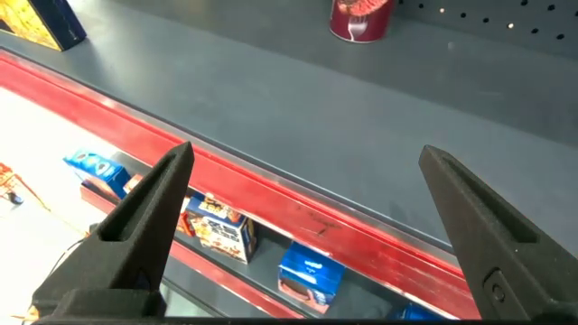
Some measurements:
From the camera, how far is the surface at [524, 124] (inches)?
Maybe 12.1 inches.
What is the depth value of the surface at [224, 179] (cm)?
The camera is 27.9 centimeters from the surface at [224, 179].
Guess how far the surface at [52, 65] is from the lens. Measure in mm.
About 330 millimeters.
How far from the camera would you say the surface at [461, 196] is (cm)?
Its depth is about 9.5 centimeters.
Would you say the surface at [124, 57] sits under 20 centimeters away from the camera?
Nope
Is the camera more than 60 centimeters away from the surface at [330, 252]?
Nope
